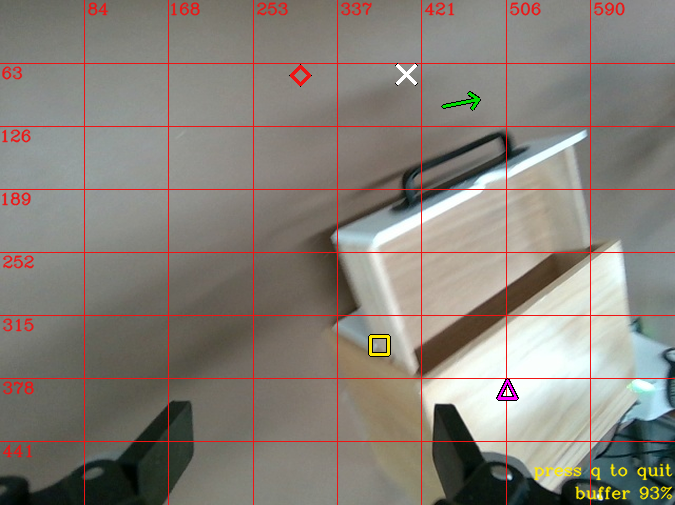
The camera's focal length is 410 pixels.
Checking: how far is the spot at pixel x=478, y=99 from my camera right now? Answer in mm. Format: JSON {"result_mm": 638}
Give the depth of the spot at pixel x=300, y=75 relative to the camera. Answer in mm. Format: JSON {"result_mm": 494}
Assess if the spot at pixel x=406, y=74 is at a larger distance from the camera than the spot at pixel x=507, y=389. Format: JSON {"result": true}
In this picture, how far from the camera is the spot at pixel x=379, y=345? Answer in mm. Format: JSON {"result_mm": 467}
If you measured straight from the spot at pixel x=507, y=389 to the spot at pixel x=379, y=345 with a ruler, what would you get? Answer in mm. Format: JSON {"result_mm": 143}
